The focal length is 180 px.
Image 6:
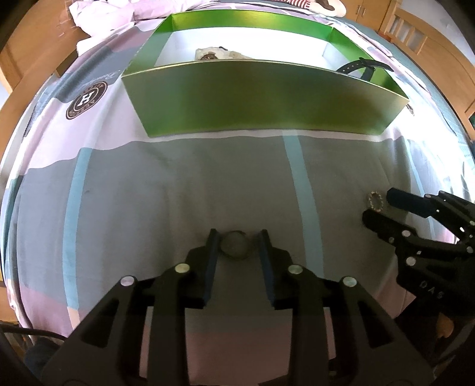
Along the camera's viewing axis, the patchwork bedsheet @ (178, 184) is 14 cm out.
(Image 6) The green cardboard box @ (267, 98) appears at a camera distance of 13 cm.
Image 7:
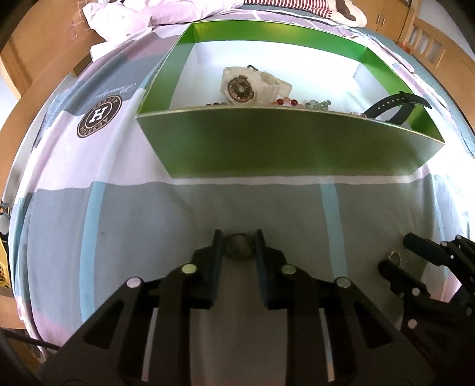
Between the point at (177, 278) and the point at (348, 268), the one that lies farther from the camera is the point at (348, 268).
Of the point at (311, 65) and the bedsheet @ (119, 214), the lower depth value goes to the bedsheet @ (119, 214).
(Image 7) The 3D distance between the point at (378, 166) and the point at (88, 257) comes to 27 cm.
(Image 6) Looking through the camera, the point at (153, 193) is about 13 cm away.
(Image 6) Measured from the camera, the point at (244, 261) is 12 cm away.
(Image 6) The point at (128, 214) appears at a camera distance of 12 cm.
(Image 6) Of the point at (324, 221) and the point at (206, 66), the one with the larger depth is the point at (324, 221).
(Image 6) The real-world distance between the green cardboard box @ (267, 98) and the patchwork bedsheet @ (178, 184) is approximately 10 cm.
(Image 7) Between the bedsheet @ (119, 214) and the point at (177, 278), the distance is 10 cm.
